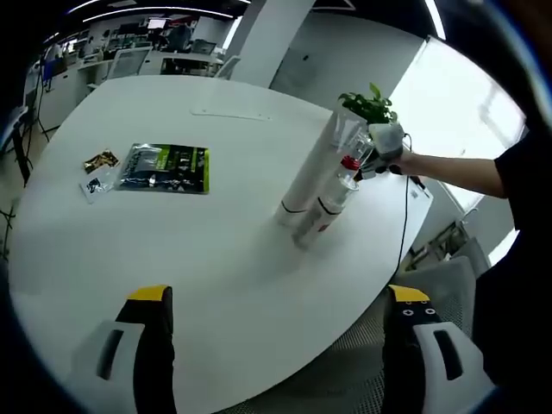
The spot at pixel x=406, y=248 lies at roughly 40.3 centimetres from the camera.
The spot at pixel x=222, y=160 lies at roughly 32.8 centimetres from the camera.
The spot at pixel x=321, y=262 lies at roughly 26.3 centimetres from the camera.
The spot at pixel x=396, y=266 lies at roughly 33.4 centimetres from the camera.
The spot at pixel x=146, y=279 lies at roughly 14.6 centimetres from the camera.
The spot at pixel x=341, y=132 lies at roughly 18.0 centimetres from the camera.
